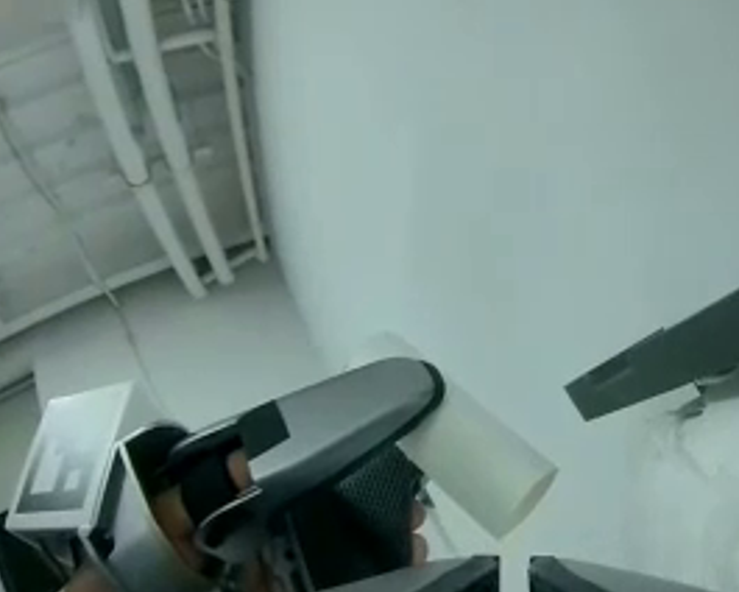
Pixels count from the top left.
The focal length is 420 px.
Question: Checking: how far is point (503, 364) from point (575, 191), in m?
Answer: 0.219 m

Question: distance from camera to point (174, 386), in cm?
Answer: 222.0 cm

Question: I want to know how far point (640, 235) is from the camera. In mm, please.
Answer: 210 mm

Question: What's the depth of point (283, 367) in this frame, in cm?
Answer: 228.9 cm

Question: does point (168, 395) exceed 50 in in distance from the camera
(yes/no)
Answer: yes

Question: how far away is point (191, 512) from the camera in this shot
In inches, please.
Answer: 6.0 in

